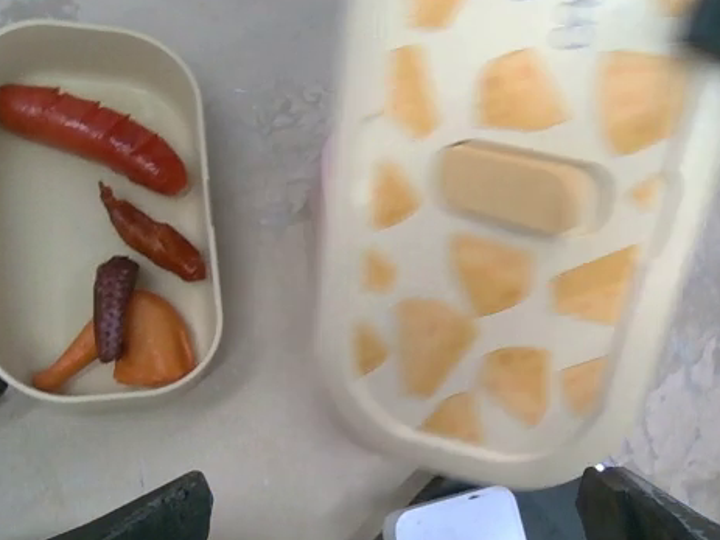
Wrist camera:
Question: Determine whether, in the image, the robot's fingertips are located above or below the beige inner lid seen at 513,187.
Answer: below

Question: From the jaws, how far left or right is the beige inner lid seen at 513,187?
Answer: right 1.0 inches

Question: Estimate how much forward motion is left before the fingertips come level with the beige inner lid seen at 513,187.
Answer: 2.8 inches

